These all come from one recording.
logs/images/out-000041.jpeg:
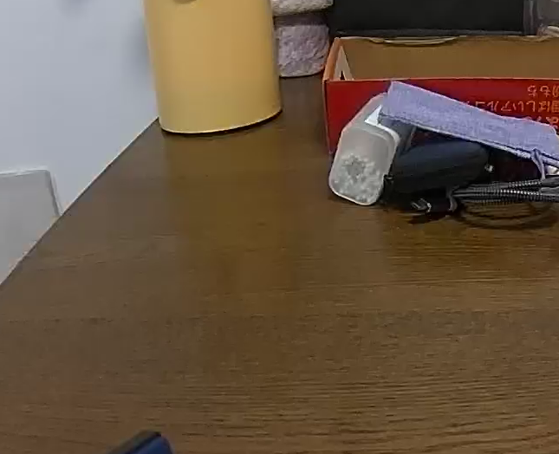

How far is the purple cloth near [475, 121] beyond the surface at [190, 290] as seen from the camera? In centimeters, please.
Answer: 6.2 centimeters
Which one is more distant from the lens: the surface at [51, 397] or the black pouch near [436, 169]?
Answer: the black pouch near [436, 169]
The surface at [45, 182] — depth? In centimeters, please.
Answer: 115.2 centimeters
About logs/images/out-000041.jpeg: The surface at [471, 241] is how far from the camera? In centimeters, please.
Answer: 41.7 centimeters
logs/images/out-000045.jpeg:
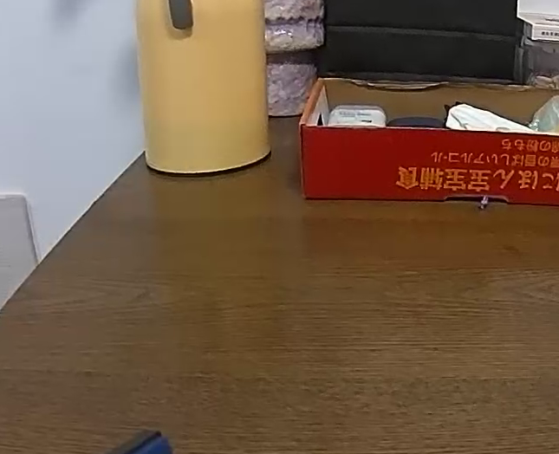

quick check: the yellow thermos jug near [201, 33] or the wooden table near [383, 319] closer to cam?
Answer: the wooden table
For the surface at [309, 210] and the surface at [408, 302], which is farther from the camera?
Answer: the surface at [309, 210]
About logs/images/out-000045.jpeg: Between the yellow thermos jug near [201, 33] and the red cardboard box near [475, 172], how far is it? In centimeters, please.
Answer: 29.7 centimeters
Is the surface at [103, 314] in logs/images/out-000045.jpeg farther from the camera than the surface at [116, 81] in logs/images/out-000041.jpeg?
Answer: nope
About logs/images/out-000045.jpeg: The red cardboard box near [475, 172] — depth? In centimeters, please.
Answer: 55.9 centimeters
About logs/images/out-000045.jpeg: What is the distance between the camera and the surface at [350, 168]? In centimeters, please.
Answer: 57.4 centimeters
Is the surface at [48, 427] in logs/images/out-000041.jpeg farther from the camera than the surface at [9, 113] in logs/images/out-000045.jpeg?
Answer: nope
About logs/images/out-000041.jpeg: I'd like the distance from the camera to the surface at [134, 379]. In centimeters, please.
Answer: 33.0 centimeters
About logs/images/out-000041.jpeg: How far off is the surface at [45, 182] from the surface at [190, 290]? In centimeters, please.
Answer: 85.2 centimeters
